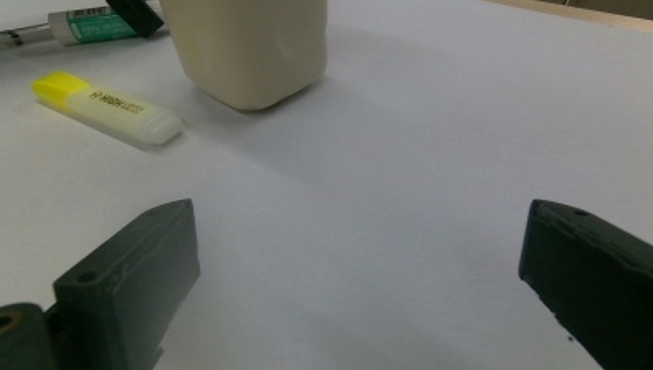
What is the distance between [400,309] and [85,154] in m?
0.194

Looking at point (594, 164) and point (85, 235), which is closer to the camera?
point (85, 235)

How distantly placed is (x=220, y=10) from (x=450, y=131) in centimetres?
14.1

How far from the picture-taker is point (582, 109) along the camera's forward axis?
0.224 m

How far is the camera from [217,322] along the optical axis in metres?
0.134

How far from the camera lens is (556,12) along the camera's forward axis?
0.397 meters

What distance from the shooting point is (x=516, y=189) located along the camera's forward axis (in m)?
0.178

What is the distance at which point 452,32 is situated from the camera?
311mm

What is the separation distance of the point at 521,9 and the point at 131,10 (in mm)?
354

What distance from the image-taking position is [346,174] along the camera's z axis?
0.189m

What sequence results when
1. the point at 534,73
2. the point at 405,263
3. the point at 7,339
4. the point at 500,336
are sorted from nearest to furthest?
1. the point at 7,339
2. the point at 500,336
3. the point at 405,263
4. the point at 534,73

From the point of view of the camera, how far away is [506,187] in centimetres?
17.9

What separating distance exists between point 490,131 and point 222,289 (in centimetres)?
17.0

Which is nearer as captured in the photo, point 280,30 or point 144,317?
point 144,317

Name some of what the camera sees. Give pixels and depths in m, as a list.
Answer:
- yellow highlighter (106, 108): 0.215 m

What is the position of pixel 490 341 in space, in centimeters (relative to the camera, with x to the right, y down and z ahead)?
(5.8, 5.5, 12.6)

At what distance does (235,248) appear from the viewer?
15.7 cm

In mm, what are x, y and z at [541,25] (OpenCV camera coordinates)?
(190, -141, 318)
